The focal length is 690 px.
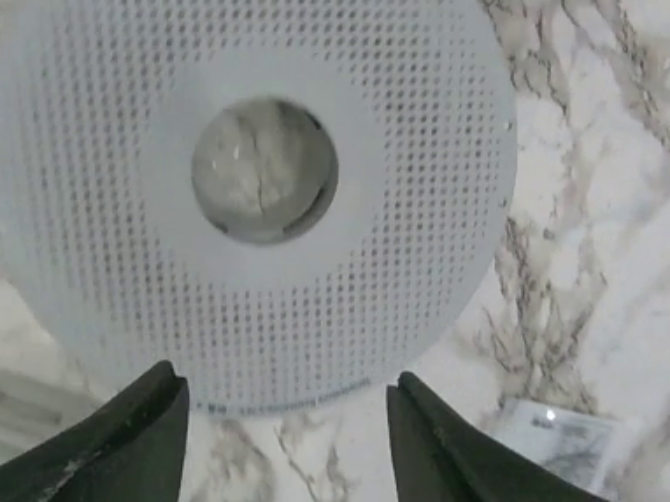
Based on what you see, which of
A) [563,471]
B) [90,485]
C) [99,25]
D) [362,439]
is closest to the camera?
[90,485]

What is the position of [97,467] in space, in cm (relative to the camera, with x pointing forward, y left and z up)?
(9.0, 3.2, -2.9)

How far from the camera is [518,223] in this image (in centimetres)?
35.9

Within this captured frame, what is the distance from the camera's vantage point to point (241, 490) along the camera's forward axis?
1.174ft

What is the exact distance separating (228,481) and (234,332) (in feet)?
0.42

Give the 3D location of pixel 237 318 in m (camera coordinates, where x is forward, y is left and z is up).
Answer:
(0.266, 0.038, -0.026)

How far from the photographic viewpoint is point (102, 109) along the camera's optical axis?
23.6cm

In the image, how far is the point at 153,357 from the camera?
262 millimetres

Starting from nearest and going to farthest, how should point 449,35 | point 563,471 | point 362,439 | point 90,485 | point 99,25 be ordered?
1. point 90,485
2. point 99,25
3. point 449,35
4. point 362,439
5. point 563,471

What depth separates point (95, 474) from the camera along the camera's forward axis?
88 mm

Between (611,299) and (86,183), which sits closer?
(86,183)

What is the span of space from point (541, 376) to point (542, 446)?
4.3cm

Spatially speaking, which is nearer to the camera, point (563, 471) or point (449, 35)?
point (449, 35)

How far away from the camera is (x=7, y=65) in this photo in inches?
8.91

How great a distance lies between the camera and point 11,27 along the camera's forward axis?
224mm

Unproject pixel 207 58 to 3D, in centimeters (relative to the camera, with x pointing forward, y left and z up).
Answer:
(24.1, 4.4, 6.6)

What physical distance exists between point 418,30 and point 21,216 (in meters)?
0.16

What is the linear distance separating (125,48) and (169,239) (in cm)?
6.7

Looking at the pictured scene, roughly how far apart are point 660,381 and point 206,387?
0.28 meters

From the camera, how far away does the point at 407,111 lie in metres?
0.26

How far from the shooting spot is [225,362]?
26.9cm

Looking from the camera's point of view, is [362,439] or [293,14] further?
[362,439]

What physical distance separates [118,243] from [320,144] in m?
0.12
